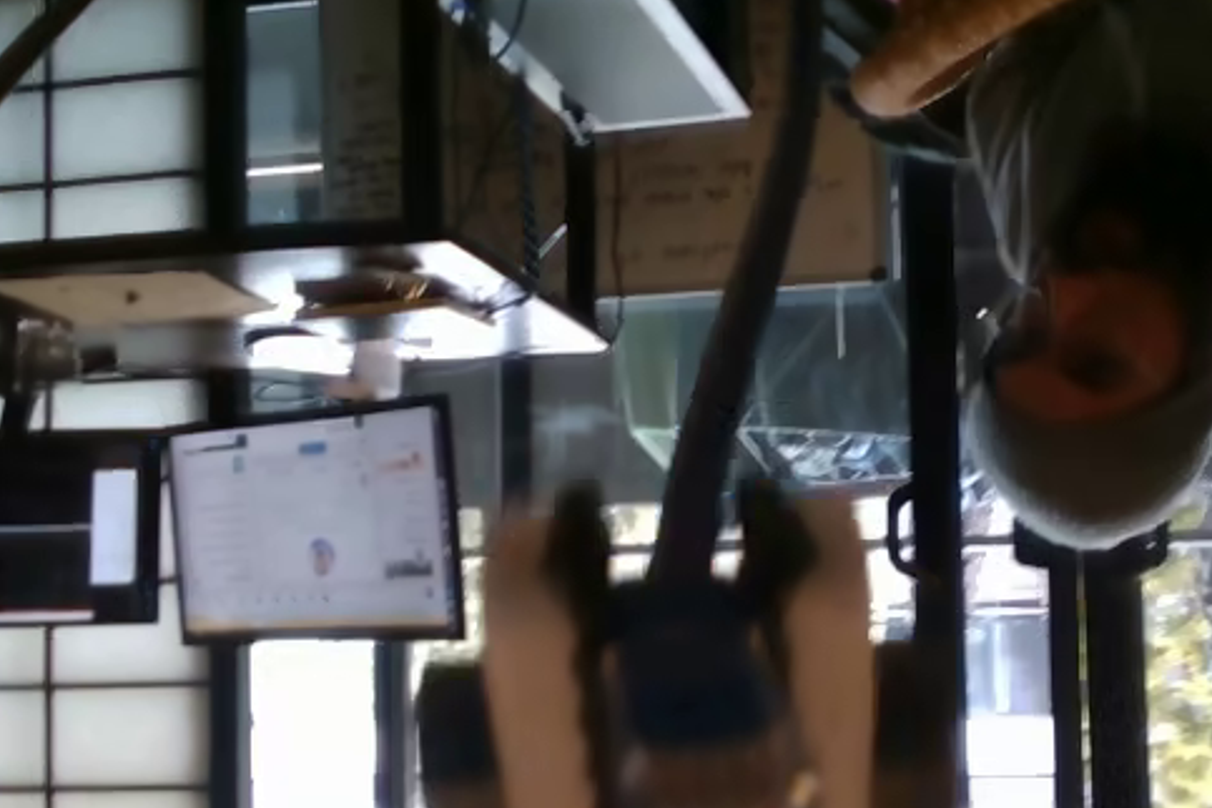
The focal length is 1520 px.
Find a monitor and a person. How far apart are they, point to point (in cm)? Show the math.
Monitor: pixel (312, 523), depth ≈ 211.6 cm
Person: pixel (1205, 159), depth ≈ 118.8 cm
Difference across the image ≈ 98.9 cm
Depth difference = 211.6 - 118.8 = 92.8 cm
Total distance = √(difference across the image² + depth difference²) = √(98.9² + 92.8²) = 135.6 cm
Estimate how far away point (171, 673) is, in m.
2.453
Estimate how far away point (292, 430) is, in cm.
214.2
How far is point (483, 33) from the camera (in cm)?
171.1
